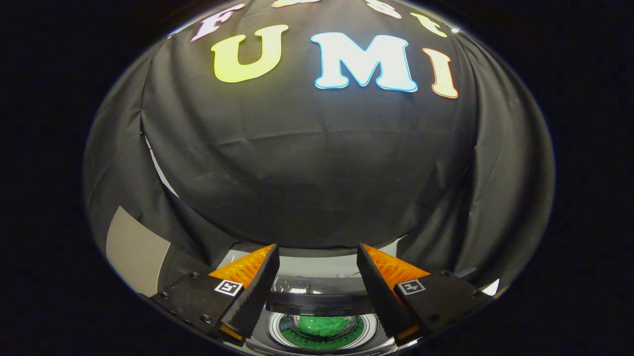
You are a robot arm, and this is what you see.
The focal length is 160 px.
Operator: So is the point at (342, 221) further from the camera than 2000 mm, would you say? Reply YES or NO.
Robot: NO
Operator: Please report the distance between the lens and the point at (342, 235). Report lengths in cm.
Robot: 90.5
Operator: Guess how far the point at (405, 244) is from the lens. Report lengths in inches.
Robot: 36.7
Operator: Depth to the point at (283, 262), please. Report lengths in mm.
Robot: 935
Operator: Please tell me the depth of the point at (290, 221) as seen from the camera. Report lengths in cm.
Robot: 83.8
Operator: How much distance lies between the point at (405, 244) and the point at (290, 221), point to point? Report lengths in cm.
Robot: 78.7
